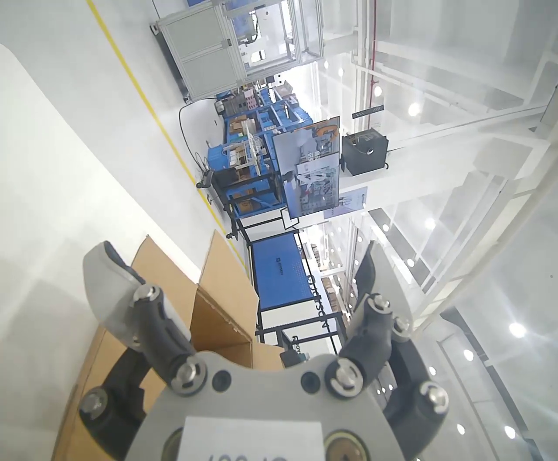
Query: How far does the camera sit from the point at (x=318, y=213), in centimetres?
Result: 394.1
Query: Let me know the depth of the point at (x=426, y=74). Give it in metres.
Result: 3.718
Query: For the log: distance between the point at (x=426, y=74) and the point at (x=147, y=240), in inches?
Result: 221.7
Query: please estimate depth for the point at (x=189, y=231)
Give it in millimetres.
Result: 2100
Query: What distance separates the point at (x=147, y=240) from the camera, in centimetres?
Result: 23.0
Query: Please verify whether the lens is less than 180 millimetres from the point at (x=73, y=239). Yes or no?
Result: No.
